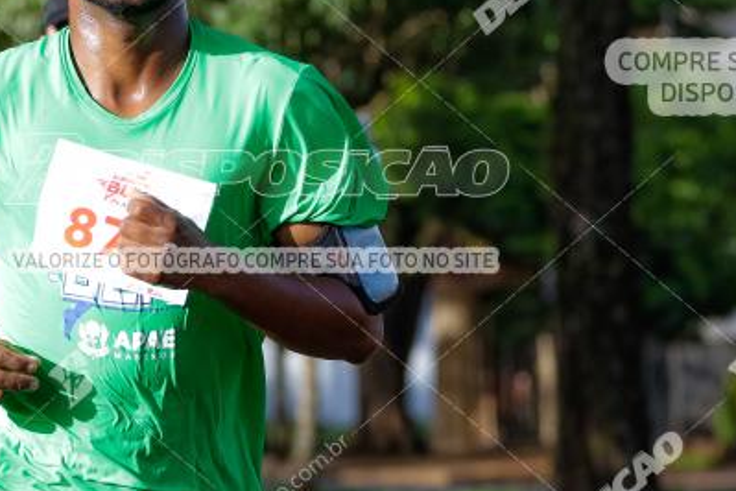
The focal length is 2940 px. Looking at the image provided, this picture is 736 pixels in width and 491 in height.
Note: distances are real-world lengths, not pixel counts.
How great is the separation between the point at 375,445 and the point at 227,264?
3900 cm

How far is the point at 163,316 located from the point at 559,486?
53.9 feet

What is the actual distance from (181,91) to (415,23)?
23352mm

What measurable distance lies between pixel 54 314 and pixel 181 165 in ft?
1.02

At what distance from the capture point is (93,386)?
4.60 m

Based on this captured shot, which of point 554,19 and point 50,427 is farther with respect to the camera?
point 554,19

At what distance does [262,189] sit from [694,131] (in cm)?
2749

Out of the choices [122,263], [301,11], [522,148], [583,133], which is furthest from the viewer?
[522,148]

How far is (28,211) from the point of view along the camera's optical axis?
15.5 ft

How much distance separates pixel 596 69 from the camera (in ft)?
66.8

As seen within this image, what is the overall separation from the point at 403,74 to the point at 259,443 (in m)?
23.8

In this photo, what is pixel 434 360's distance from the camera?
46.4 metres

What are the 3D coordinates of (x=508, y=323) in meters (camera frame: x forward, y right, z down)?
(42.70, 2.03, 1.13)

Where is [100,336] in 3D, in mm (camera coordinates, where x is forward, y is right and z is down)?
(4592, -418, 143)

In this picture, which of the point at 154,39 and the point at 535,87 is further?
the point at 535,87

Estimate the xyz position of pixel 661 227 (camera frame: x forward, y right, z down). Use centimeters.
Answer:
(3538, 351, -21)

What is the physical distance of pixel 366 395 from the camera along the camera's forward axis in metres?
41.2

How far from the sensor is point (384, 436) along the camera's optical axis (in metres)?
43.1

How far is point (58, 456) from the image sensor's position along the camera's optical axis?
4.61 meters

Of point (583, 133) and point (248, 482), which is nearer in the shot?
point (248, 482)

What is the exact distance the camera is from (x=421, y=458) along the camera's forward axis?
139 ft

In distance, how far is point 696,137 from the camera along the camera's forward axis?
104 ft

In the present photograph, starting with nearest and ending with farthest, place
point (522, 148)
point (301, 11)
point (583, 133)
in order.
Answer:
point (583, 133) < point (301, 11) < point (522, 148)
